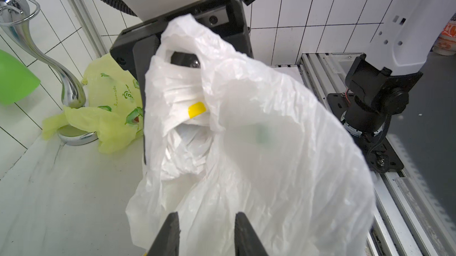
The distance separating the yellow-green bag at x=112, y=116 from the fingertips is 0.343 m.
